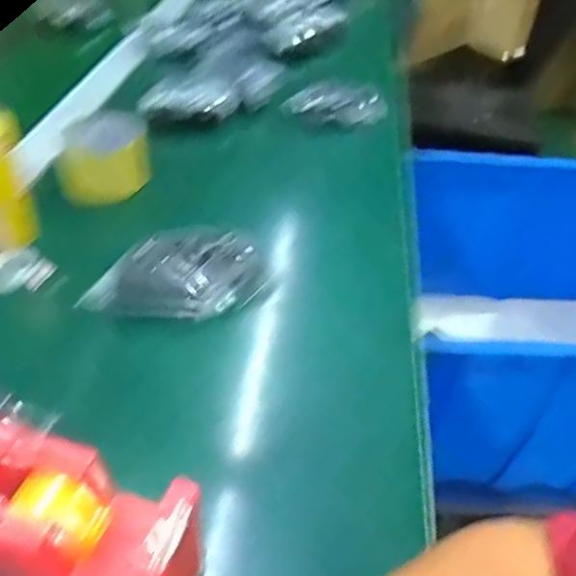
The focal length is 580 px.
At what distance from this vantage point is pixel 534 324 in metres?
1.126

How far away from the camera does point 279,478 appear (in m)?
1.185

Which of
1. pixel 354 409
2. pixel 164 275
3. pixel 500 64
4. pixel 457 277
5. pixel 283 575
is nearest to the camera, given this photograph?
pixel 164 275

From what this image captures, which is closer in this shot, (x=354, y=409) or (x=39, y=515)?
(x=39, y=515)

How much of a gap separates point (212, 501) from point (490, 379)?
2.483 ft

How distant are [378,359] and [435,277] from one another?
0.672 metres

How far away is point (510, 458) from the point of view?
2.780 feet

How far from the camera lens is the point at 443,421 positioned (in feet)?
2.577

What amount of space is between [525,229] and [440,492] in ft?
2.158

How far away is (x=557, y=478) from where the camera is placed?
2.788ft

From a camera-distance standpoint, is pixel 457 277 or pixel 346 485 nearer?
pixel 346 485

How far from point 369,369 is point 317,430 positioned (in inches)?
7.44

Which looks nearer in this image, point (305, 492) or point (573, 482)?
point (573, 482)

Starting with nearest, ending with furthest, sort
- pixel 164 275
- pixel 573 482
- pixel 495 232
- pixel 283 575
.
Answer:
pixel 164 275
pixel 573 482
pixel 283 575
pixel 495 232

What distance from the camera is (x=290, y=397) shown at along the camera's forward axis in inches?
45.16

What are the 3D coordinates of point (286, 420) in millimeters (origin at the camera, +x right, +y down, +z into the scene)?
(-3, 267, 1158)

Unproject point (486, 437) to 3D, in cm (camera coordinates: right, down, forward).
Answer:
(28.1, 21.2, 81.3)

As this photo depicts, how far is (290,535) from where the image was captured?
1175 millimetres

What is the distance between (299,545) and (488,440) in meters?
0.540

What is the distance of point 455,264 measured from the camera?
60.37 inches

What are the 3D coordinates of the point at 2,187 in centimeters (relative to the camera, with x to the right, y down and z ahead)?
(-24.0, -8.5, 48.4)

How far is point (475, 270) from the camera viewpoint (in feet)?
4.971

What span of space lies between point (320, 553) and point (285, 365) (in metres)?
0.389
